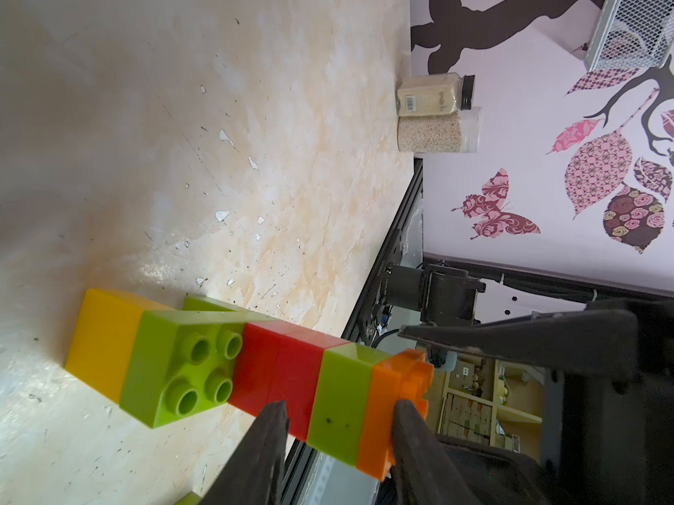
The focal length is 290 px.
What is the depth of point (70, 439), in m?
0.120
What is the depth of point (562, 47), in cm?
46.0
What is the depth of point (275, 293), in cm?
23.5
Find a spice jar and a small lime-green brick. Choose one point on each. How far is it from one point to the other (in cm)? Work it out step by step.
Spice jar: at (431, 94), depth ≈ 42.9 cm
Small lime-green brick: at (340, 403), depth ≈ 10.3 cm
Difference across the image ≈ 30.1 cm
Depth difference = 42.9 - 10.3 = 32.6 cm
Straight-line distance = √(difference across the image² + depth difference²) = √(30.1² + 32.6²) = 44.4 cm
